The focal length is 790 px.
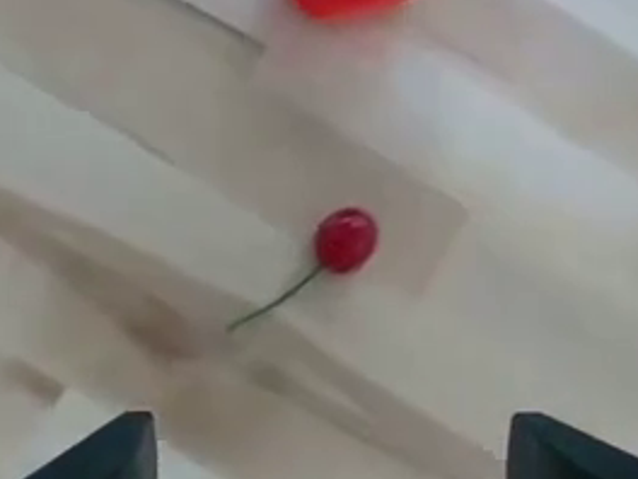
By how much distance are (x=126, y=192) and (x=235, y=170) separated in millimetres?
40

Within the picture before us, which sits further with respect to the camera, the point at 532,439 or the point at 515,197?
the point at 515,197

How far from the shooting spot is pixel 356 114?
11.89 inches

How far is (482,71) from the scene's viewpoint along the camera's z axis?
1.020ft

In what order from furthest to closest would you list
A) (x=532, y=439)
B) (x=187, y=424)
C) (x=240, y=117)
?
(x=240, y=117)
(x=187, y=424)
(x=532, y=439)

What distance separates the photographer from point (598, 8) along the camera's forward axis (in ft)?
1.054

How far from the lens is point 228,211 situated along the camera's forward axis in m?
0.290

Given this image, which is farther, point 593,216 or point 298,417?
point 593,216

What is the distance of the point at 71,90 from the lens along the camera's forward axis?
290 millimetres

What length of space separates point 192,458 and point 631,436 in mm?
164

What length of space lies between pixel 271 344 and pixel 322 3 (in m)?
0.121

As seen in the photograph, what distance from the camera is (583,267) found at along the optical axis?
0.303m

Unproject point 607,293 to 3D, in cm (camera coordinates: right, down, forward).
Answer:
(10.9, 2.1, 30.3)

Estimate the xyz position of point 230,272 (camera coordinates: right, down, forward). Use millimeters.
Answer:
(-32, 12, 286)

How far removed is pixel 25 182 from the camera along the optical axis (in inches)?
11.11

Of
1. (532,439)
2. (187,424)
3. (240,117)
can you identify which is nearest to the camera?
(532,439)

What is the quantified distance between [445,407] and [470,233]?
0.066 metres

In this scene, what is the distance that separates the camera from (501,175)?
12.02 inches

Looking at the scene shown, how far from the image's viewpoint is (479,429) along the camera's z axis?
11.34 inches

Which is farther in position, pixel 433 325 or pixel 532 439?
pixel 433 325

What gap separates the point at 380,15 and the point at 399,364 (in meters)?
0.132

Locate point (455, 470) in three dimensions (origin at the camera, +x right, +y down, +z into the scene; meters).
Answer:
(0.050, 0.085, 0.284)

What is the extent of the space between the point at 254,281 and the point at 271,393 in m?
0.041
